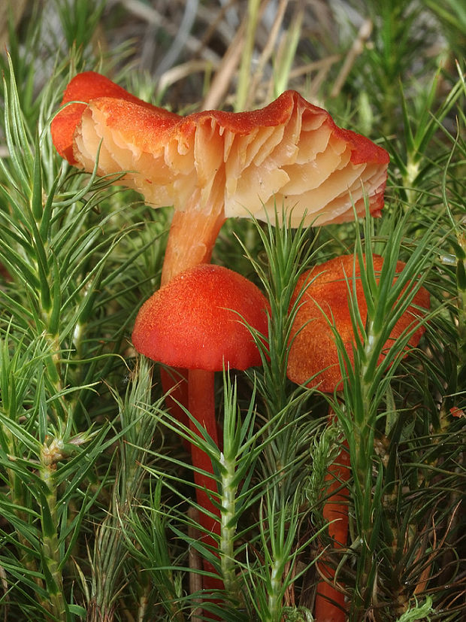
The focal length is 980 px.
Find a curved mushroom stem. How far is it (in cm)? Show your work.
Pixel: (178, 260)
Endpoints: (172, 414), (195, 207)
Apparent size = sqrt((195 - 172)^2 + (414 - 207)^2) = 208 px
Physical size ≈ 2.7 cm
Depth = focal length * physical size / apparent size = 980 * 2.7 / 208 = 12.7 cm
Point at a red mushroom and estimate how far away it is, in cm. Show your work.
Pixel: (219, 165)
Endpoints: (54, 138), (382, 189)
Apparent size = sqrt((382 - 54)^2 + (189 - 138)^2) = 332 px
Physical size ≈ 4.2 cm
Depth = focal length * physical size / apparent size = 980 * 4.2 / 332 = 12.4 cm
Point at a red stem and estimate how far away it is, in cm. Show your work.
Pixel: (203, 461)
Endpoints: (200, 369), (210, 589)
Apparent size = sqrt((210 - 200)^2 + (589 - 369)^2) = 220 px
Physical size ≈ 2.7 cm
Depth = focal length * physical size / apparent size = 980 * 2.7 / 220 = 12.0 cm
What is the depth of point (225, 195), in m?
0.13
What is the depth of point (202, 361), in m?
0.11
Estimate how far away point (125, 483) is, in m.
0.11
